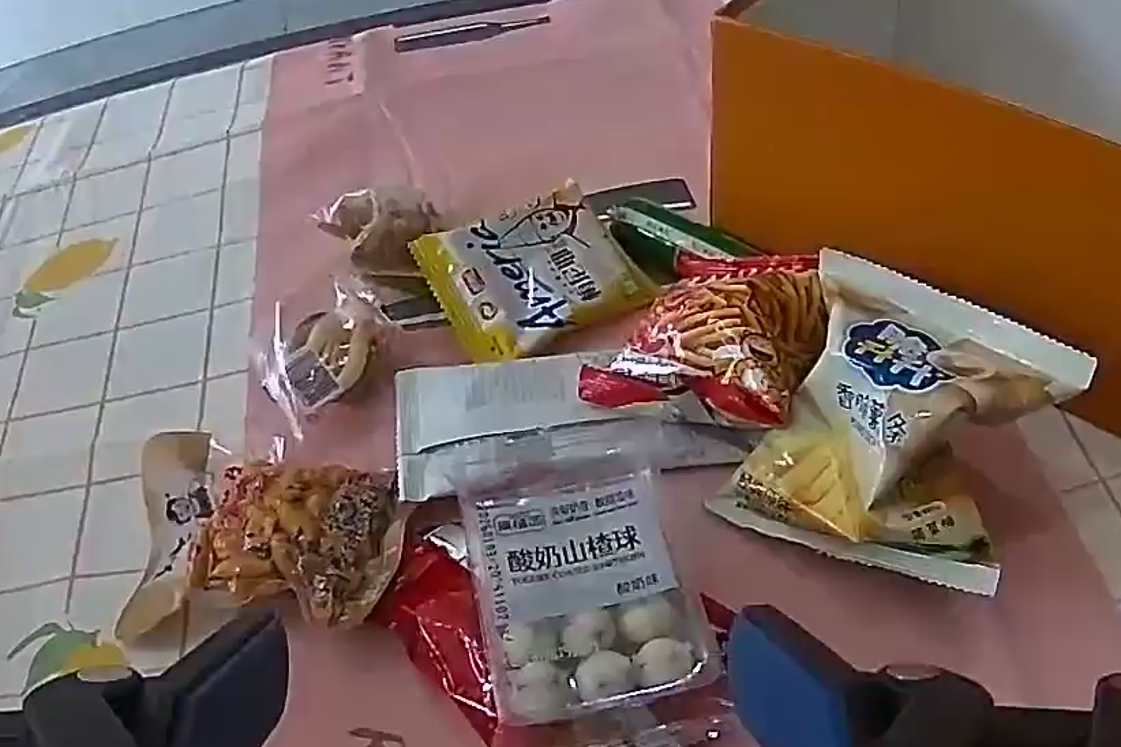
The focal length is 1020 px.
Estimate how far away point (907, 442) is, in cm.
28.7
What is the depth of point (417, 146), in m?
0.531
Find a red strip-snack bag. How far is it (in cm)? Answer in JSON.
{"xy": [742, 326], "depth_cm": 33.5}
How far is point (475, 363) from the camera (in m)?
0.395
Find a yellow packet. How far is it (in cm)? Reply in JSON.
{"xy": [521, 277], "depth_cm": 41.4}
